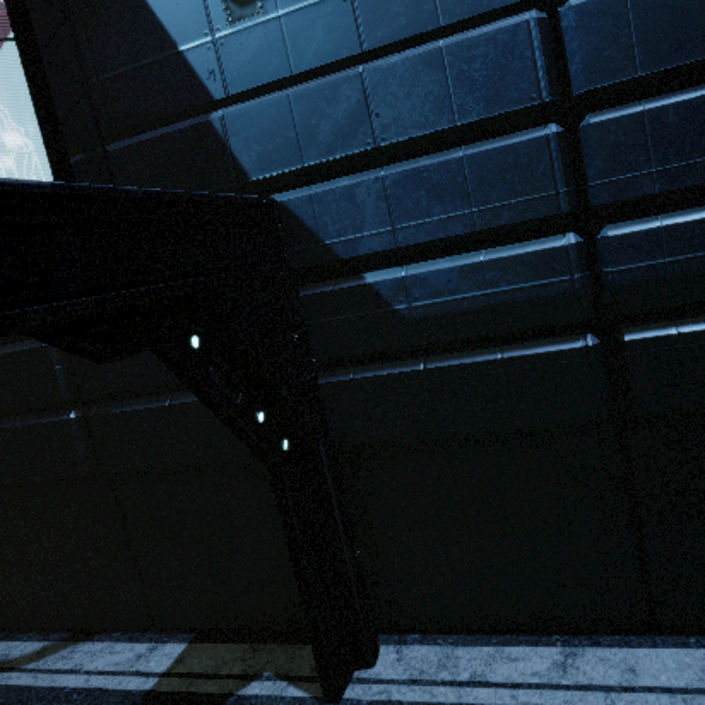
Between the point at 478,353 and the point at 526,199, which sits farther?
the point at 478,353

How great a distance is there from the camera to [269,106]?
5187 mm

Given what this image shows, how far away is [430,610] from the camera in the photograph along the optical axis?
616cm

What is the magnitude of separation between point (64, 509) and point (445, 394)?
215 inches

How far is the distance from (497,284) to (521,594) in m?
3.27

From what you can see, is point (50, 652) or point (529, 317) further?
point (50, 652)

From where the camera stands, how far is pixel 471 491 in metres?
5.66

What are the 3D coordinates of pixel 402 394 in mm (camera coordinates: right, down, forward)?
(520, 396, 5431)

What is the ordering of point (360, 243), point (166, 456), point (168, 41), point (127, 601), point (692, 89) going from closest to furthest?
point (692, 89), point (360, 243), point (168, 41), point (166, 456), point (127, 601)

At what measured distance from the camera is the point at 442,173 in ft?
15.7

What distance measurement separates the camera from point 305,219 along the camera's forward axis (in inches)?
210

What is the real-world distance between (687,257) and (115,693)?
24.5 ft

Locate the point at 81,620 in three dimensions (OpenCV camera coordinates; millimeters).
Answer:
(-3617, 3577, 8023)

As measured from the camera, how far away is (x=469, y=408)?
523 cm

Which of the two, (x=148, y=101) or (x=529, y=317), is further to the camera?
(x=148, y=101)

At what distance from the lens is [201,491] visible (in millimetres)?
6832

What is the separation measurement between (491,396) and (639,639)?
2.84 m

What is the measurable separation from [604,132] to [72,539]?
7.93m

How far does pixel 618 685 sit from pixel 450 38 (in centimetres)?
594

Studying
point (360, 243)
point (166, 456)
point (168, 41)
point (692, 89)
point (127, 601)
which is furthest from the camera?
point (127, 601)

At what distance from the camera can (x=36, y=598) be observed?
8.21 metres

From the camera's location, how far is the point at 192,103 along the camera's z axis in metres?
5.68

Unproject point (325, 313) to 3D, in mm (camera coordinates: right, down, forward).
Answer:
(-243, -404, 5504)
